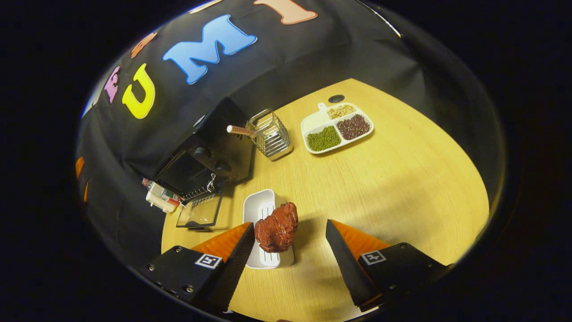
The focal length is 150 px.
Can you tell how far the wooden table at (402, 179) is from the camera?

16.9 cm.

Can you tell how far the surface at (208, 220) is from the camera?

29.2 cm.

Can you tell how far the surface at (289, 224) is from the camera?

15.2 cm.

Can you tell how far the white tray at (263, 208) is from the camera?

25.8 cm.

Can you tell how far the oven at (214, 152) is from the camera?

27.6 cm.

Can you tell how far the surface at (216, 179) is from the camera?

34.5 cm.

